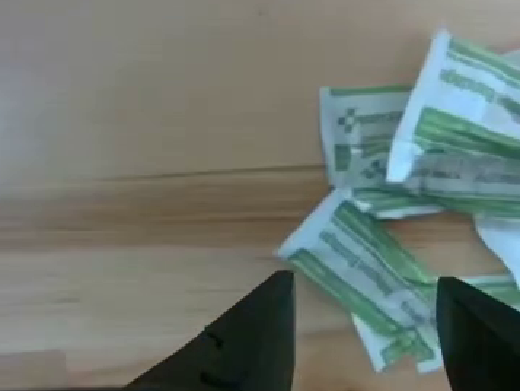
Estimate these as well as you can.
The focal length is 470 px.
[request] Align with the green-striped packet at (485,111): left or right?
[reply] right
